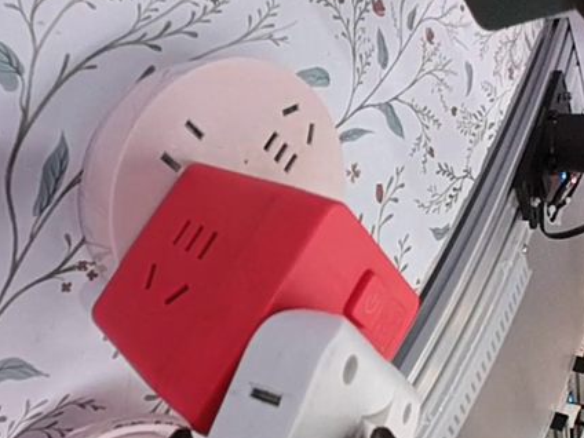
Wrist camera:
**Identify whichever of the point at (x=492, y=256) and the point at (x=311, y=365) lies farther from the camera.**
the point at (x=492, y=256)

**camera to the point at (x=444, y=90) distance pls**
roughly 30.4cm

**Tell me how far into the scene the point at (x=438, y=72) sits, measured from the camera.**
roughly 29.7cm

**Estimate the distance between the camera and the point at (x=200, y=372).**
roughly 9.2cm

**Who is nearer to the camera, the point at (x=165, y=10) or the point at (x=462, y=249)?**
the point at (x=165, y=10)

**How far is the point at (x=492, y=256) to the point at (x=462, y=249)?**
roughly 5.5cm

